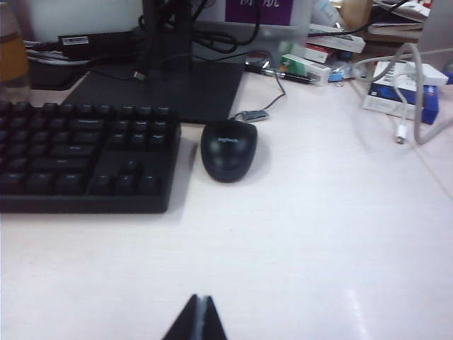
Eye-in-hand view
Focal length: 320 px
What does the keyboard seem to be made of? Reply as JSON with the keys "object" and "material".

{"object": "keyboard", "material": "plastic"}

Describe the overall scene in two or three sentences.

A pale desktop has a black keyboard on the left, with a dark computer mouse next to it. Cables, a dark stand base and assorted clutter fill the back of the desk, including a blue and white box at the right. The front of the desk is mostly clear, apart from a dark pointed tip at the bottom edge of the view.

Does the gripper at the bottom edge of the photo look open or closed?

It looks closed.

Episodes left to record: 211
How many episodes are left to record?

211 episodes

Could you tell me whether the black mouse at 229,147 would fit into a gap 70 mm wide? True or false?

true

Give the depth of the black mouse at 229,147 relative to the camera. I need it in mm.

I'd estimate 327 mm.

